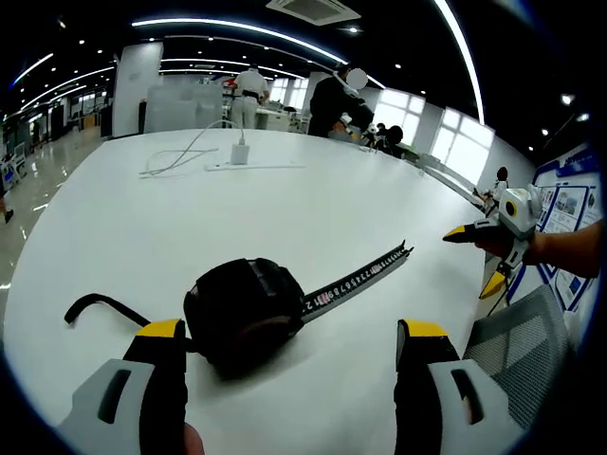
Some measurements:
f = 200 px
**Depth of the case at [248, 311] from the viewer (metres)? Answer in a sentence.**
The distance from the camera to the case at [248, 311] is 0.10 m.

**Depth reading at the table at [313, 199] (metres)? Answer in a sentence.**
The camera is separated from the table at [313, 199] by 0.42 m.

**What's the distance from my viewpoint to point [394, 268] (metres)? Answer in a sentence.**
Looking through the camera, point [394, 268] is about 0.28 m away.

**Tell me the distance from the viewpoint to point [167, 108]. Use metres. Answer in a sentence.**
The distance from the camera to point [167, 108] comes out to 0.74 m.

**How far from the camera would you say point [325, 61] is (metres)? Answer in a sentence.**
The distance between the lens and point [325, 61] is 3.80 m.

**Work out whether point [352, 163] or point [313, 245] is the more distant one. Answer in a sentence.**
From the camera's viewpoint, the farther of point [352, 163] and point [313, 245] is point [352, 163].

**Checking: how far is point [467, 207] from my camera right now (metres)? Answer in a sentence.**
Measured from the camera, point [467, 207] is 0.99 m away.

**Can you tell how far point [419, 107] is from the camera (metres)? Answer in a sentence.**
The depth of point [419, 107] is 3.95 m.

